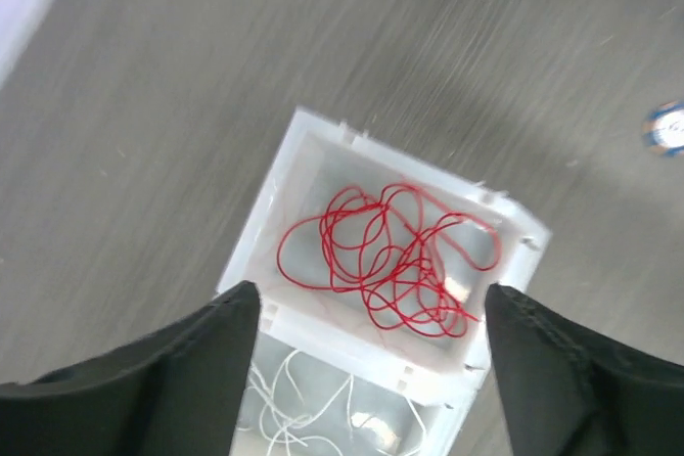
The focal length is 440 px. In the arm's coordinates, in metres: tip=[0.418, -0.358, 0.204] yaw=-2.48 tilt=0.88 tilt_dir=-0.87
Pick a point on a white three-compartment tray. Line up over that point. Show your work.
White three-compartment tray: pixel (363, 348)
Going straight down, the gripper lands at: (392, 262)
Offset right in the image ≈ -0.015 m
Offset up in the image ≈ -0.048 m
Image right, in the arm's axes = (cos(yaw), sin(yaw)) = (cos(-2.48), sin(-2.48)) = (-0.789, -0.614)
Image up, in the arm's axes = (-sin(yaw), cos(yaw)) = (0.614, -0.789)
Move = offset right × image right + offset up × image up = -0.015 × (-0.789, -0.614) + (-0.048) × (0.614, -0.789) = (-0.018, 0.047) m
Goal = tip + move = (0.418, -0.358) + (-0.018, 0.047) = (0.400, -0.311) m
Length of the move = √((-0.018)² + 0.047²) = 0.050 m
Lined up already (within 0.02 m)? 0.050 ≥ 0.02, so no
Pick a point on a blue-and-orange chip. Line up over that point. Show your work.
Blue-and-orange chip: pixel (678, 128)
Going straight down, the gripper lands at: (392, 262)
Offset right in the image ≈ 0.213 m
Offset up in the image ≈ 0.101 m
Image right, in the arm's axes = (cos(yaw), sin(yaw)) = (cos(-2.48), sin(-2.48)) = (-0.789, -0.614)
Image up, in the arm's axes = (-sin(yaw), cos(yaw)) = (0.614, -0.789)
Move = offset right × image right + offset up × image up = 0.213 × (-0.789, -0.614) + 0.101 × (0.614, -0.789) = (-0.106, -0.210) m
Goal = tip + move = (0.418, -0.358) + (-0.106, -0.210) = (0.312, -0.568) m
Length of the move = √((-0.106)² + (-0.210)²) = 0.235 m
Lined up already (within 0.02 m)? 0.235 ≥ 0.02, so no
